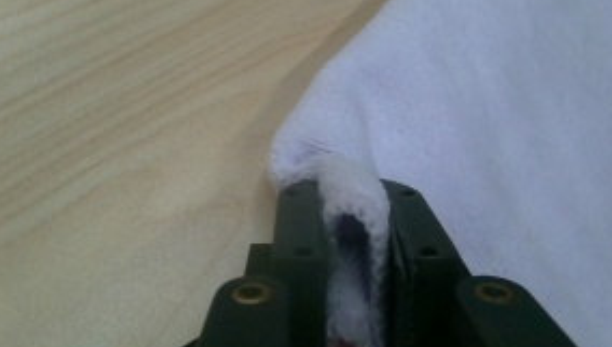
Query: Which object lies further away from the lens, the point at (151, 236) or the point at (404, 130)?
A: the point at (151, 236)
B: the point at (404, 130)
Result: B
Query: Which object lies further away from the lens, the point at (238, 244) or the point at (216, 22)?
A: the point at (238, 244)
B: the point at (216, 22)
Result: B
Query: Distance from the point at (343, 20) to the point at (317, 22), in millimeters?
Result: 11 mm.
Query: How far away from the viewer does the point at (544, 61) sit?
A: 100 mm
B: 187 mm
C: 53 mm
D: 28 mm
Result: B
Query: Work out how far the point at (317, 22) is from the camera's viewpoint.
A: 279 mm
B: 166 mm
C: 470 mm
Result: B
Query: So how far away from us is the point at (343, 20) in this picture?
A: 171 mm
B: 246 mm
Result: A
